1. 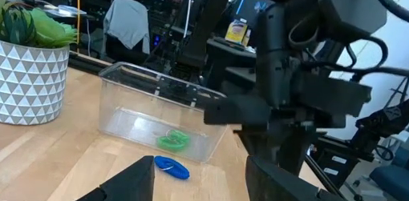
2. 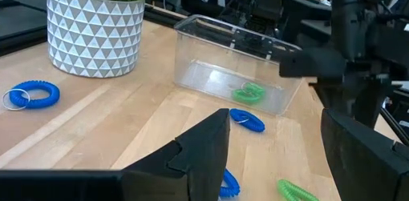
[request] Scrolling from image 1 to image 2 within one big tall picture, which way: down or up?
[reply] down
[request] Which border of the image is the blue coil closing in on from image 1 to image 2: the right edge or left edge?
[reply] right edge
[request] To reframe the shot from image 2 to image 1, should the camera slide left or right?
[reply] right
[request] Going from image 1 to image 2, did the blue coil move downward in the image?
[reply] no
